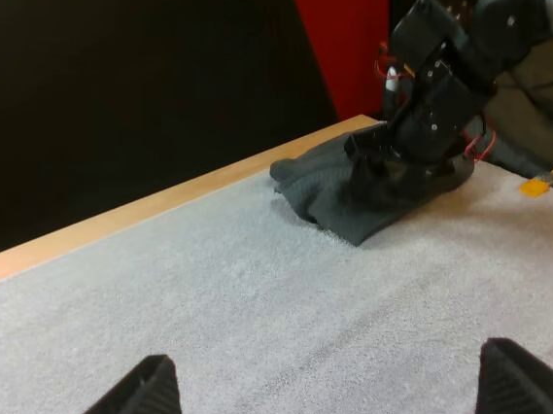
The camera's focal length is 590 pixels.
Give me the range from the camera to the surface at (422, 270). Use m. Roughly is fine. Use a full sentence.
The surface at (422, 270) has a depth from the camera of 0.49m.
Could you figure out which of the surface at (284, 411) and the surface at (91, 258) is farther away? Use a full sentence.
Of the surface at (284, 411) and the surface at (91, 258), the one sitting further away is the surface at (91, 258).
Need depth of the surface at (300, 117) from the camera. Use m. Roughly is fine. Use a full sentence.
The surface at (300, 117) lies at roughly 0.90m from the camera.
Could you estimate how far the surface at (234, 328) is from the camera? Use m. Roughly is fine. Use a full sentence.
The surface at (234, 328) has a depth from the camera of 0.45m.
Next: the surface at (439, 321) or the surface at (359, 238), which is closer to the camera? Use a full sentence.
Between the surface at (439, 321) and the surface at (359, 238), the lens is nearest to the surface at (439, 321).
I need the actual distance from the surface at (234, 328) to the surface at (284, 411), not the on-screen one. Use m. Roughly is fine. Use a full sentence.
The vector from the surface at (234, 328) to the surface at (284, 411) has a length of 0.08m.
